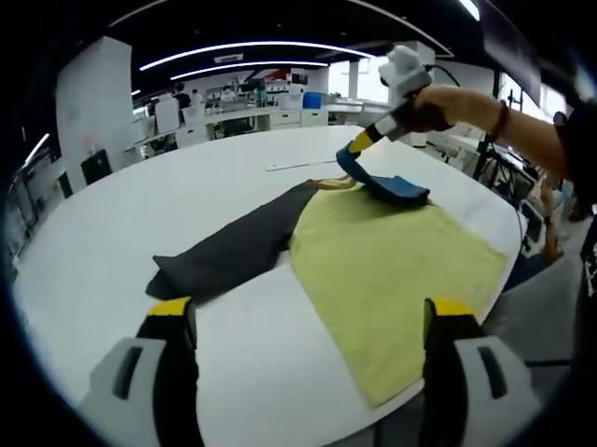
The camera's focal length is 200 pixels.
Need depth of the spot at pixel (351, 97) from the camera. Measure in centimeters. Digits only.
524.7
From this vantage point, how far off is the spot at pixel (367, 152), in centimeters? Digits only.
71.1
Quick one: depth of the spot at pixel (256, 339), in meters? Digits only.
0.184
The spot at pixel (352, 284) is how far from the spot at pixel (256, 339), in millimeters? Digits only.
139
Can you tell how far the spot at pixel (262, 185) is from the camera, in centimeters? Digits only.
47.0
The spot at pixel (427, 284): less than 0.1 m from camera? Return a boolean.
false
